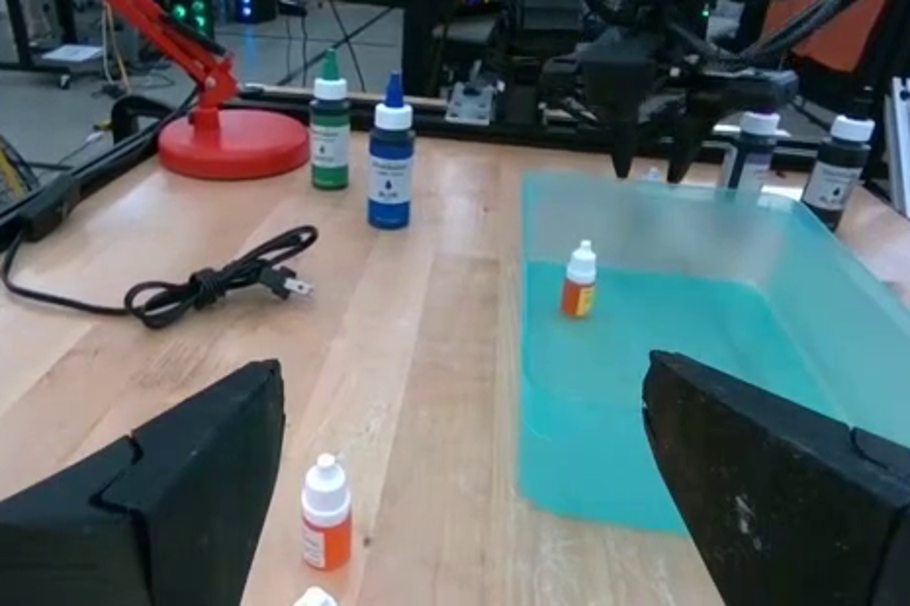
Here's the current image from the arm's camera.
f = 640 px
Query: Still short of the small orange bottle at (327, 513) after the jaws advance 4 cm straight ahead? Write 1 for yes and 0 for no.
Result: 1
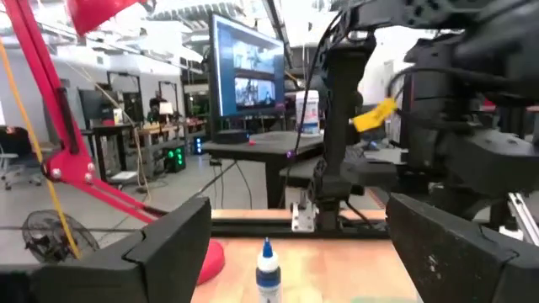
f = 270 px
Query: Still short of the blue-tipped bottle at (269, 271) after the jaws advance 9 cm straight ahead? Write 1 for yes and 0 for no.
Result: 1
